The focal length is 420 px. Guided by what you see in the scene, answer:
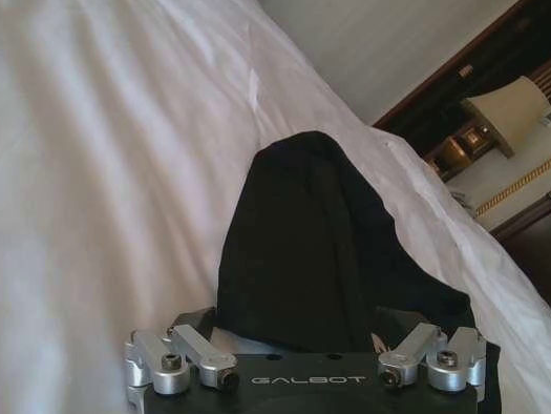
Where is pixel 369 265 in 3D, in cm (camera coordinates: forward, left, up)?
(43.6, -10.0, -6.2)

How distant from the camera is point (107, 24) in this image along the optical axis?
0.351 m

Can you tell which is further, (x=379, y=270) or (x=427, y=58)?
(x=427, y=58)

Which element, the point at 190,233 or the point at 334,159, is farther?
the point at 334,159

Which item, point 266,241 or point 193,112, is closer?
point 266,241

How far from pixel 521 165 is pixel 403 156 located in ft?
4.071

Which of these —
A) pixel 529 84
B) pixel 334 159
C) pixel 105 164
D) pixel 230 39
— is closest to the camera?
pixel 105 164

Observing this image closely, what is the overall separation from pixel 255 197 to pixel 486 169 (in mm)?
2592

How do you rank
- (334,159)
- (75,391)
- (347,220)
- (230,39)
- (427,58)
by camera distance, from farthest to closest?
(427,58) → (230,39) → (334,159) → (347,220) → (75,391)

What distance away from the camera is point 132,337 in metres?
0.158

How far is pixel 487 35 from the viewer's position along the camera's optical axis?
3267mm

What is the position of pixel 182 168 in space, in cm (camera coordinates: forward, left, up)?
(29.0, 6.5, 2.7)

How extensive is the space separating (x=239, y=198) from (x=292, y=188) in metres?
0.060

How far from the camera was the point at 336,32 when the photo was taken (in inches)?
129.23

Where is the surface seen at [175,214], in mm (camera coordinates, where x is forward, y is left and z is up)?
(252, 61, -5)

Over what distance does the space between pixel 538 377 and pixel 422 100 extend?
3.099 metres

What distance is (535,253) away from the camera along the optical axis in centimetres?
200.3

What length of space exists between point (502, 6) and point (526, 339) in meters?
3.272

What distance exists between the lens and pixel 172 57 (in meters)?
0.425

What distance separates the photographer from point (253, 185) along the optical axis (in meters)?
0.332

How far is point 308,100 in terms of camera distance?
31.50 inches

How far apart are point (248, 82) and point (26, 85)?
0.354 meters

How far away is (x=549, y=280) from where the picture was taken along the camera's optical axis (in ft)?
6.198
